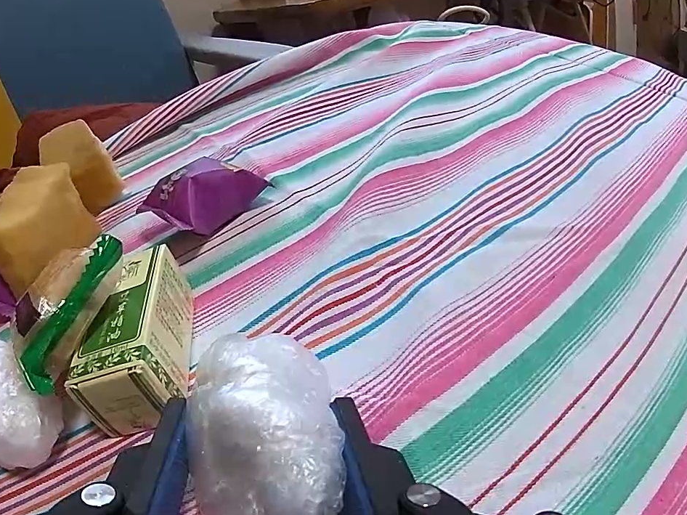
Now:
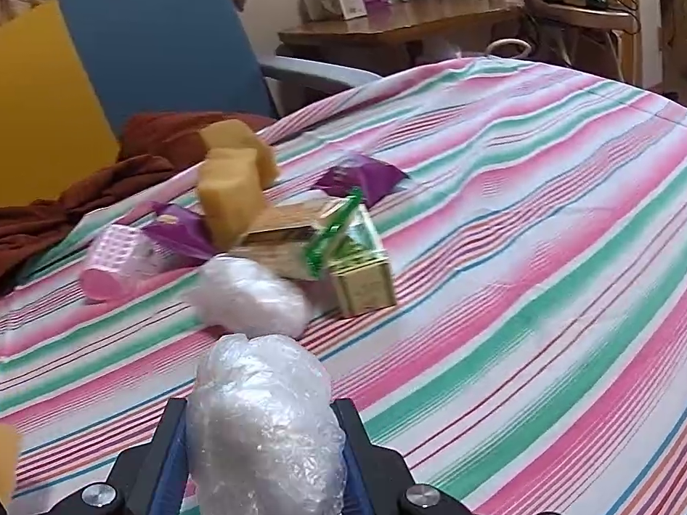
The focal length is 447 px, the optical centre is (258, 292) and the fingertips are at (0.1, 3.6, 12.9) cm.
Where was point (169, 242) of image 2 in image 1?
out of view
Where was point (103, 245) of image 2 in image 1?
out of view
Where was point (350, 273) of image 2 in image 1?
[88, 384]
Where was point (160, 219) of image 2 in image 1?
out of view
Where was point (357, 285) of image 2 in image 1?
[105, 400]
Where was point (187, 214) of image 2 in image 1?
out of view
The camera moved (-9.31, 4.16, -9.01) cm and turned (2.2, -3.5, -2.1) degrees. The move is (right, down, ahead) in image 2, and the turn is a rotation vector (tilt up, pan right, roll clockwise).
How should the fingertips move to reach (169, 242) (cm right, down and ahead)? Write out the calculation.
In image 1: out of view, so can't triangulate
Estimated depth ≈ 32.8 cm
Right of the camera = (x - centre x) · depth / focal length = (169 - 258) · 32.8 / 447 = -6.5 cm
Down from the camera = (y - centre y) · depth / focal length = (242 - 292) · 32.8 / 447 = -3.7 cm
From the fingertips = (right, down, depth) - fingertips = (-6.5, -3.7, 32.8) - (0.1, 3.6, 12.9) = (-6.6, -7.3, 19.9) cm
Between the fingers? no
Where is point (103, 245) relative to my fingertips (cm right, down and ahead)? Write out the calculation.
In image 1: out of view, so can't triangulate
Estimated depth ≈ 34.1 cm
Right of the camera ≈ -12.4 cm
Down from the camera ≈ -3.7 cm
From the fingertips = (right, down, depth) - fingertips = (-12.4, -3.7, 34.1) - (0.1, 3.6, 12.9) = (-12.5, -7.3, 21.2) cm
Between the fingers? no
